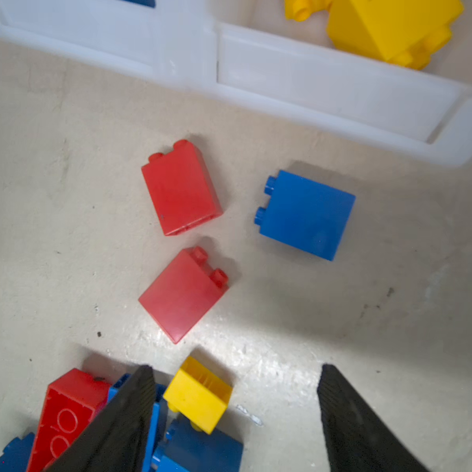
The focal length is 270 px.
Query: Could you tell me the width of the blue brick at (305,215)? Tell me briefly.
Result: The blue brick at (305,215): about 3.8 cm.
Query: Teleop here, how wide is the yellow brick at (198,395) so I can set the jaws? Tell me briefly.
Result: I'd put it at 3.1 cm.
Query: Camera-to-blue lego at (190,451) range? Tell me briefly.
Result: Close to 13.6 cm.
